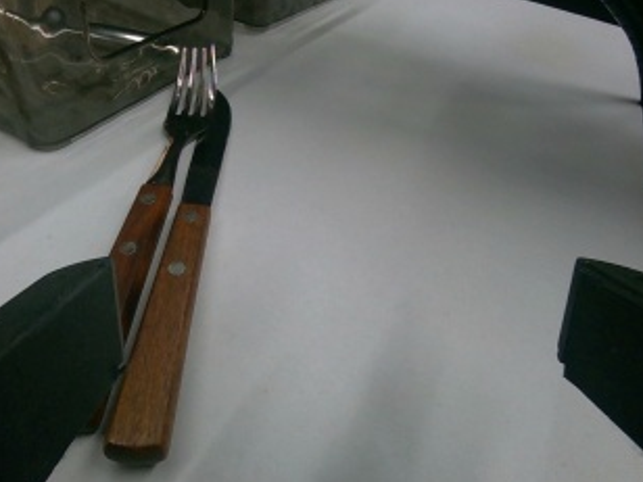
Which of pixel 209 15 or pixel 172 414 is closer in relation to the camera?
pixel 172 414

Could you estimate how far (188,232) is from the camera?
17.1cm

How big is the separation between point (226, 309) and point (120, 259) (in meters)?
0.041

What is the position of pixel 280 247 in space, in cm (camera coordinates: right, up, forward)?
(-1.7, -0.3, 18.8)

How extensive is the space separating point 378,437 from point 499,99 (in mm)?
263

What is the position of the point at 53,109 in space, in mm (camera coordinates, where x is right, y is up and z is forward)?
(-117, 57, 190)

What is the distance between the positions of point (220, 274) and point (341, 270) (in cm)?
4.9

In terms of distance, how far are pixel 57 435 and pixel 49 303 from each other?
20 millimetres

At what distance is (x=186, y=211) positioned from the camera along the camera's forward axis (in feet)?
0.588

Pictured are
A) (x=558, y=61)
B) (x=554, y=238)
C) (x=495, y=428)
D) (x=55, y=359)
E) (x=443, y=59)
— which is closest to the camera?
(x=55, y=359)

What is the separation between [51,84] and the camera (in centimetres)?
18.4

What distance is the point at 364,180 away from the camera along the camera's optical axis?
23.0 cm

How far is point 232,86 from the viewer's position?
270 mm

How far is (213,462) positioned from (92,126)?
16.9 centimetres

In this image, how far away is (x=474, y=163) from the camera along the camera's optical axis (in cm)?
25.9

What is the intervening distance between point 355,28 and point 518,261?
245mm

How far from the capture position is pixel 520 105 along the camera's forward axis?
320 millimetres

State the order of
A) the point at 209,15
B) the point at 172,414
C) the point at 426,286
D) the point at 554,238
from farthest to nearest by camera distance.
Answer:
the point at 209,15, the point at 554,238, the point at 426,286, the point at 172,414

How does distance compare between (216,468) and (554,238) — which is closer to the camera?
(216,468)

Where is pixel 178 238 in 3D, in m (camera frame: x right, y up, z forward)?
(-0.054, 0.001, 0.167)

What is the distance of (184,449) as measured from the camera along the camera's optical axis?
0.127 metres

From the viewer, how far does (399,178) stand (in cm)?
23.7
